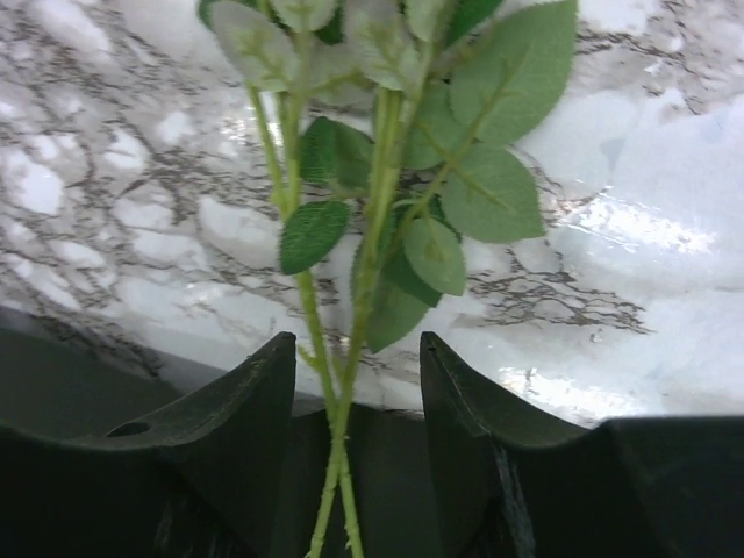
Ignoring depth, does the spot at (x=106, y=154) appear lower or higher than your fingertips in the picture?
higher
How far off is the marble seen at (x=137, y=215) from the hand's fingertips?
roughly 11.4 centimeters
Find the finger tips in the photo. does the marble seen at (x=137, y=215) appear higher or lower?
higher
